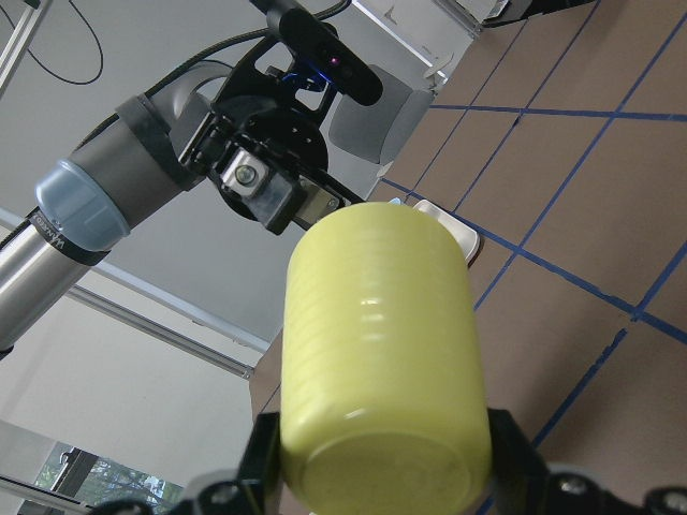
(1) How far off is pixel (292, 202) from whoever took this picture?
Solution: 26.0 centimeters
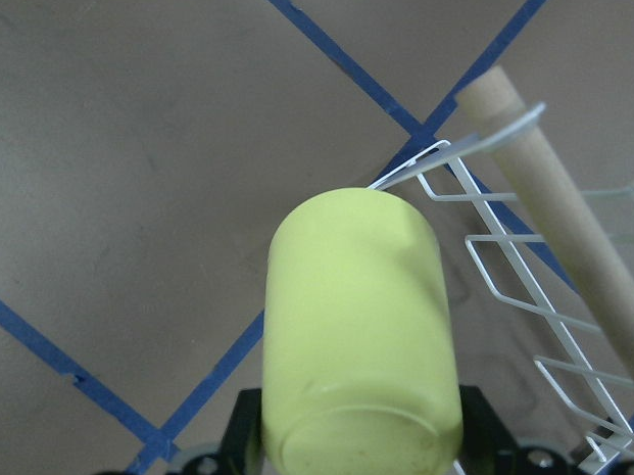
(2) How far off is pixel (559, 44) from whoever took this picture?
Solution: 31.3 centimeters
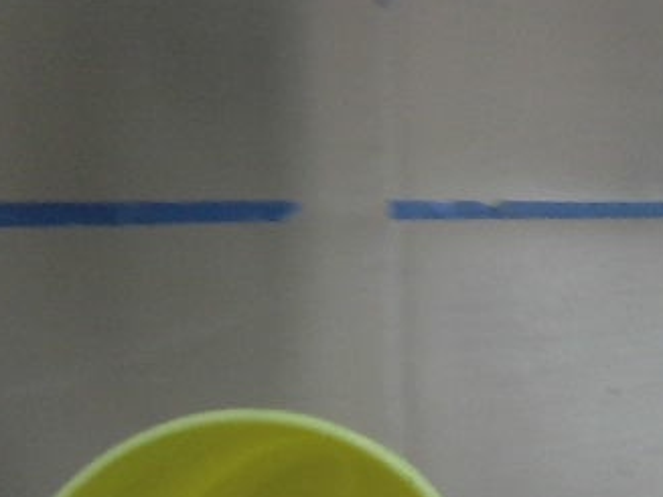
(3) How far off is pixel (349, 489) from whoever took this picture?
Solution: 19.3 centimeters
